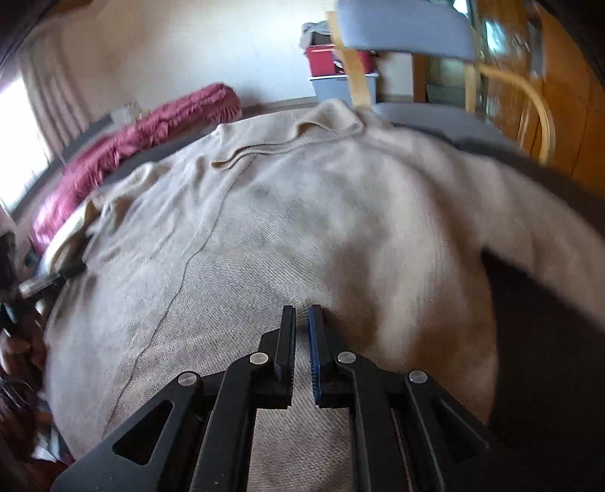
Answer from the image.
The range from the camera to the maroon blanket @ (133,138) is 889 millimetres.
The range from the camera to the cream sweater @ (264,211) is 190 millimetres.
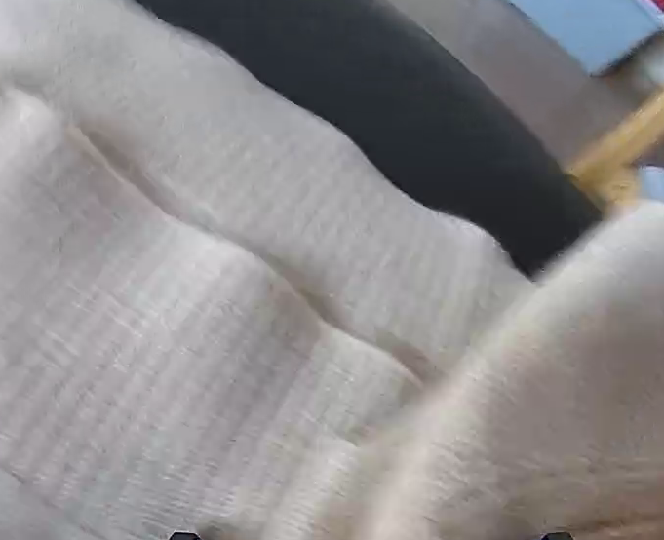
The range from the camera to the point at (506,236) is 266 millimetres.
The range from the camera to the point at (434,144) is 277 millimetres.
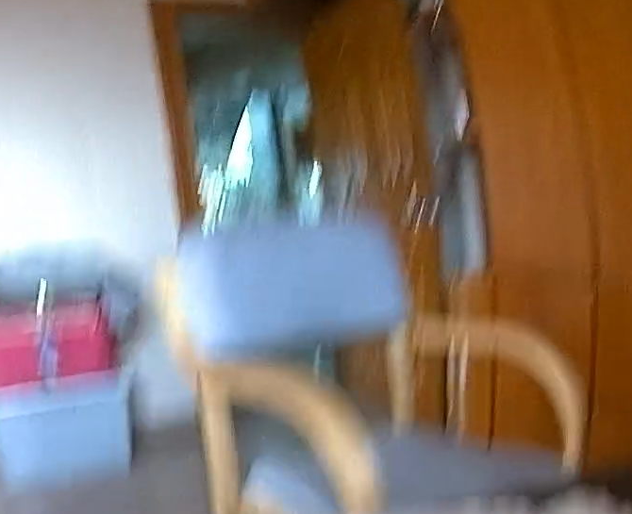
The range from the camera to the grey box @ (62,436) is 1909 millimetres.
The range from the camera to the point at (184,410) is 2571 millimetres.
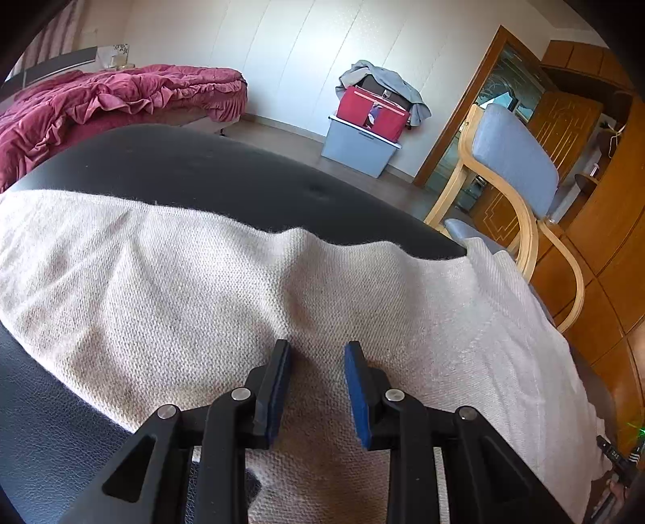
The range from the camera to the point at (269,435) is 64 millimetres.
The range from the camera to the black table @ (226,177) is 209 millimetres.
